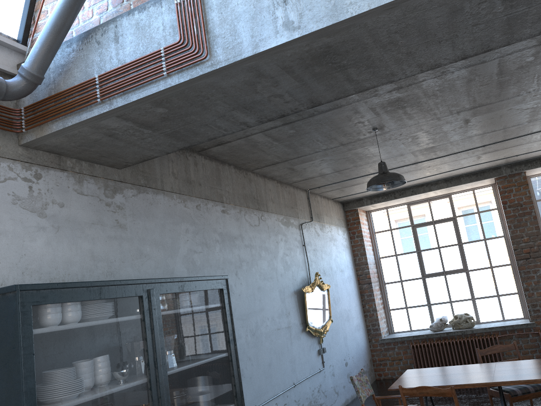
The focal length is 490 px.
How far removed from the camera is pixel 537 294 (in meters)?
9.43

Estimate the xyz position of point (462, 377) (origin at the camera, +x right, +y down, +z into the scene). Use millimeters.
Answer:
(2018, 1838, 5207)

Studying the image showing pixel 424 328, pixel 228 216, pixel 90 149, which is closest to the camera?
pixel 90 149

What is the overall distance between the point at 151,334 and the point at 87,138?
62.9 inches

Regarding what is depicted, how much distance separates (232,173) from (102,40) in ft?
11.3

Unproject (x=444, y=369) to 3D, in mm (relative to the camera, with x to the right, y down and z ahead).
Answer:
(2046, 1951, 5805)

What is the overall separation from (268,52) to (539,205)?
30.4 ft

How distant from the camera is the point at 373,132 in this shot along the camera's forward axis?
252 inches

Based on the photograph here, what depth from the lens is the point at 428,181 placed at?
33.9 feet

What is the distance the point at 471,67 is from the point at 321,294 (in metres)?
4.87

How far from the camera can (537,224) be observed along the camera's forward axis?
31.3ft

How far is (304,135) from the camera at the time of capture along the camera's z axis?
6.10 metres

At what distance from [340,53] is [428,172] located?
679cm

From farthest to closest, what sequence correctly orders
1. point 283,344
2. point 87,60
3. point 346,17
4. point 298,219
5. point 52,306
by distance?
point 298,219 > point 283,344 > point 87,60 > point 52,306 > point 346,17

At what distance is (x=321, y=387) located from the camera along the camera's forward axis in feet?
26.0

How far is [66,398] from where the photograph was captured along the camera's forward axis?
9.98 ft

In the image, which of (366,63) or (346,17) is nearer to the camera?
(346,17)

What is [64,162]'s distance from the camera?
4.18m

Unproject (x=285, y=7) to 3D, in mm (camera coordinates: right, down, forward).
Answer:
(90, -1143, 2888)

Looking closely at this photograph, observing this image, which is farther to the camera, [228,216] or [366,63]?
[228,216]

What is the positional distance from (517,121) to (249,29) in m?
5.32

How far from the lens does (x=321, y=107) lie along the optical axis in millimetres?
5262

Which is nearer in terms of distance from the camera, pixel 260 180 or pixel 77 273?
pixel 77 273
